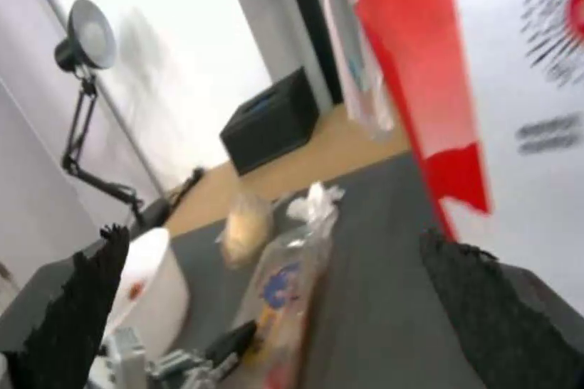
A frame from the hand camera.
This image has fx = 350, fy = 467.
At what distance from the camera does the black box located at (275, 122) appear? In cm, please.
The depth is 76 cm.
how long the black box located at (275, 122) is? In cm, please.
My estimate is 23 cm.
